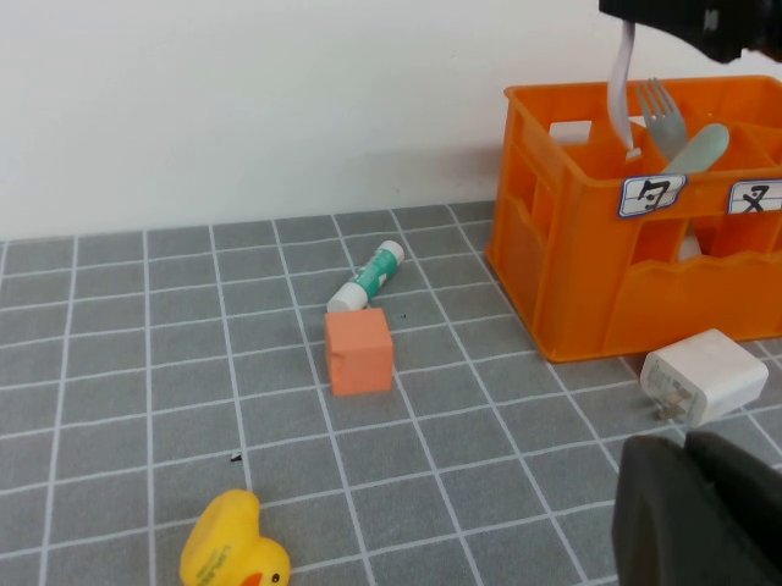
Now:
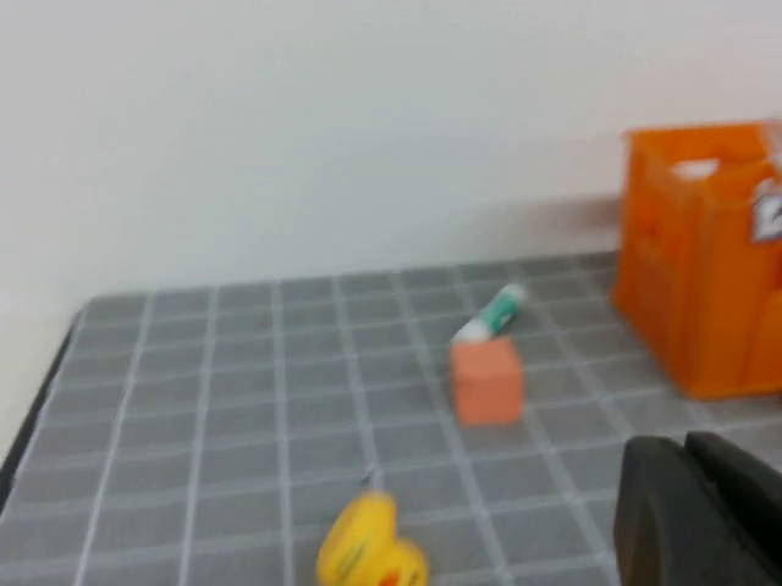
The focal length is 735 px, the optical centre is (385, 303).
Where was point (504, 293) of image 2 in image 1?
[381, 251]
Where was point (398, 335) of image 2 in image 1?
[275, 293]
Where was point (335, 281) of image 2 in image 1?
[211, 230]
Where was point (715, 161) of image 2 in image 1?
[588, 125]
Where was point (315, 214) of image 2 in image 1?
[185, 160]
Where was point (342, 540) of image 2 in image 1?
[202, 541]
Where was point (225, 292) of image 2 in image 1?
[88, 242]
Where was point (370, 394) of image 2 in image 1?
[242, 362]
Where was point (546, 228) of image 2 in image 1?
[428, 177]
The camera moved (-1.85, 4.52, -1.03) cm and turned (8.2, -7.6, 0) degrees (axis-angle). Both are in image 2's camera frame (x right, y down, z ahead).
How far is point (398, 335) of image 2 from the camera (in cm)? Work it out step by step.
Match in image 1: (275, 293)
Lens distortion: small
With the camera's turn undone = (275, 293) rotated by (-8.2, 7.6, 0) degrees = (373, 398)
Parallax in y = 398 - 335 = 63 px
Pixels from centre = 398 - 303 = 95 px
Depth = (focal length × move down - pixels from centre × move ahead) / parallax = (735 × 4.52 - 95 × (-1.03)) / 63 = (3322.2 - (-97.85)) / 63 = 3420.05 / 63 = 54.3 cm
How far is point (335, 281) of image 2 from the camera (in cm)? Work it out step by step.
Match in image 1: (211, 230)
Lens distortion: small
With the camera's turn undone = (211, 230) rotated by (-8.2, 7.6, 0) degrees = (312, 336)
Parallax in y = 336 - 281 = 55 px
Pixels from centre = 336 - 303 = 33 px
Depth = (focal length × move down - pixels from centre × move ahead) / parallax = (735 × 4.52 - 33 × (-1.03)) / 55 = (3322.2 - (-33.99)) / 55 = 3356.19 / 55 = 61.0 cm
